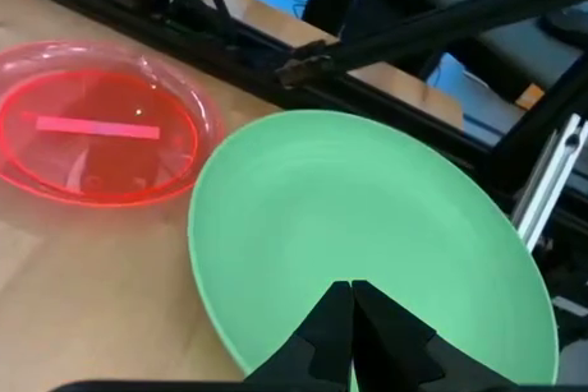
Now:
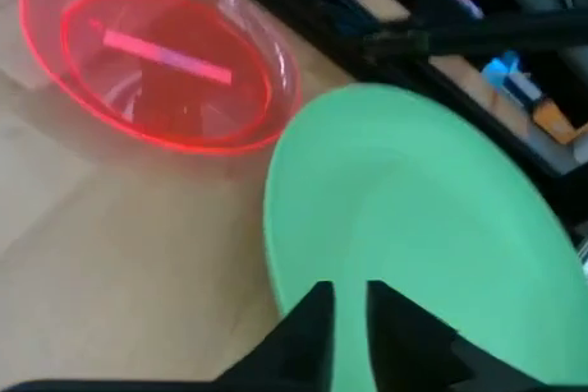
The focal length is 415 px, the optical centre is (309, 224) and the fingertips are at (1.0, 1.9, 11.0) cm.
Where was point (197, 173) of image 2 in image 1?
[137, 223]
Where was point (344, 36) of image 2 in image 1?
[260, 72]
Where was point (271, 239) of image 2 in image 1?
[197, 269]
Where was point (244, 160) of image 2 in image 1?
[177, 203]
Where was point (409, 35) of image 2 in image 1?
[313, 59]
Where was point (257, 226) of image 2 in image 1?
[187, 260]
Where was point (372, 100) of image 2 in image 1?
[287, 125]
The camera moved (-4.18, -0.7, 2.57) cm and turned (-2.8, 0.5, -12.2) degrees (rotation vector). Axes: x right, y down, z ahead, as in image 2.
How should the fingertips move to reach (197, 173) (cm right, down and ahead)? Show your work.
In image 1: (137, 223)
Lens distortion: small
Without the rotation = (137, 223) rotated by (2.8, -0.5, 12.2) degrees = (138, 166)
Shift in x = 138 - 197 = -59 px
Pixels from centre = 138 - 309 = -171 px
Depth = (focal length * move right - pixels from centre * move ahead) / shift = (415 * (-4.18) - (-171) * 2.57) / (-59) = (-1734.7 - (-439.47)) / (-59) = -1295.23 / (-59) = 22.0 cm
Right of the camera = (x - centre x) * depth / focal length = (197 - 309) * 22.0 / 415 = -5.9 cm
Down from the camera = (y - centre y) * depth / focal length = (173 - 224) * 22.0 / 415 = -2.7 cm
From the fingertips = (right, down, depth) - fingertips = (-5.9, -2.7, 22.0) - (1.0, 1.9, 11.0) = (-6.9, -4.6, 11.0) cm
Between the fingers? no
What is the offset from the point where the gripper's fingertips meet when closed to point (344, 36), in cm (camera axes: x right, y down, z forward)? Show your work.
In image 1: (260, 72)
Lens distortion: small
Without the rotation = (260, 72) rotated by (2.8, -0.5, 12.2) degrees = (291, 41)
Shift in x = 291 - 344 = -53 px
Pixels from centre = 291 - 309 = -18 px
Depth = (focal length * move right - pixels from centre * move ahead) / shift = (415 * (-4.18) - (-18) * 2.57) / (-53) = (-1734.7 - (-46.26)) / (-53) = -1688.44 / (-53) = 31.9 cm
Right of the camera = (x - centre x) * depth / focal length = (344 - 309) * 31.9 / 415 = 2.7 cm
Down from the camera = (y - centre y) * depth / focal length = (36 - 224) * 31.9 / 415 = -14.5 cm
From the fingertips = (right, down, depth) - fingertips = (2.7, -14.5, 31.9) - (1.0, 1.9, 11.0) = (1.7, -16.4, 20.9) cm
Between the fingers? no
